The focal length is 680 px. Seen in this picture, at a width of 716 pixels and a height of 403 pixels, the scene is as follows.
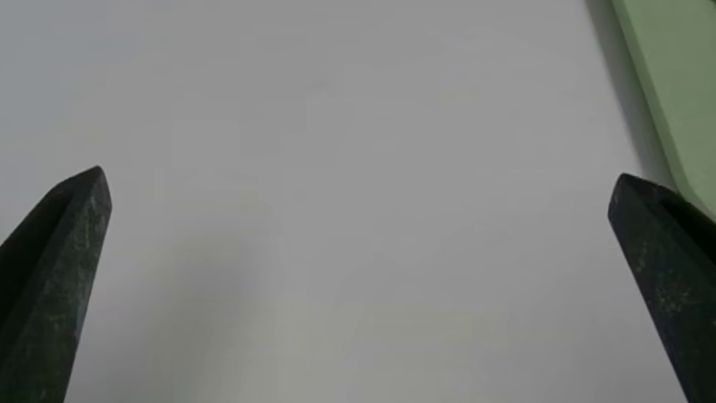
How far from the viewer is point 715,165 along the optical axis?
30.1 cm

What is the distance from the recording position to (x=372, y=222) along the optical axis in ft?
0.906

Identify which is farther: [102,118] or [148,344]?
[102,118]

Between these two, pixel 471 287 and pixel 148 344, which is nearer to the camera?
pixel 148 344

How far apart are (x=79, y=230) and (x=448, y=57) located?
23.2 centimetres

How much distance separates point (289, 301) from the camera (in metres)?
0.261

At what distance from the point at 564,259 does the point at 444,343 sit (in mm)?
62

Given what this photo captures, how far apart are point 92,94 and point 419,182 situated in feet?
0.473

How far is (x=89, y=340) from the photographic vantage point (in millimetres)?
247

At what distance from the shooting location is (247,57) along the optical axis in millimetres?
297

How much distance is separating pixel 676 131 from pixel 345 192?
0.148 m

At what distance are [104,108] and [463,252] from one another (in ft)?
0.532

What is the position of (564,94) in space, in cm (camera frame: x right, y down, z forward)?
(9.1, -4.7, 30.8)

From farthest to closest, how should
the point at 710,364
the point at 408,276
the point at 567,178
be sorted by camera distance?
1. the point at 567,178
2. the point at 408,276
3. the point at 710,364

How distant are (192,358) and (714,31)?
27.6cm

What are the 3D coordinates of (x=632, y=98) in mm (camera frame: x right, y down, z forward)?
(122, -46, 312)

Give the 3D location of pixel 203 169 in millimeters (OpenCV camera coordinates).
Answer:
(-64, -13, 276)

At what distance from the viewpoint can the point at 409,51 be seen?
1.008 ft

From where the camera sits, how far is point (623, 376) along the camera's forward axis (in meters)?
0.265

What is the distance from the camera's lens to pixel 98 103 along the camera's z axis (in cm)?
28.2

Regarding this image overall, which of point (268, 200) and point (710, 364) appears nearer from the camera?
point (710, 364)

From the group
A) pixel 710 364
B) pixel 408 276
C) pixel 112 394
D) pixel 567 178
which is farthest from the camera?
pixel 567 178

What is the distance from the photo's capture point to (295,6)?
12.19 inches
